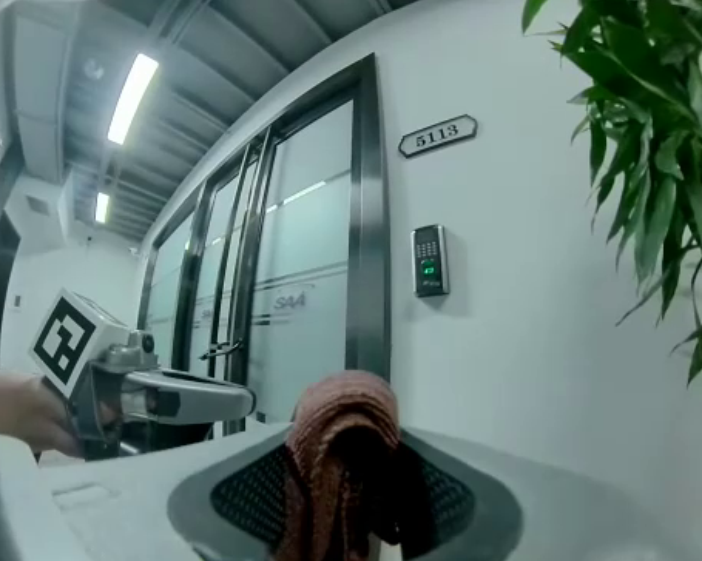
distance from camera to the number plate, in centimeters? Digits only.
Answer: 70.0
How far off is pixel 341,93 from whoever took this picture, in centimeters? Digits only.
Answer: 122.5
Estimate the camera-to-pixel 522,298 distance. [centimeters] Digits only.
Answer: 46.1
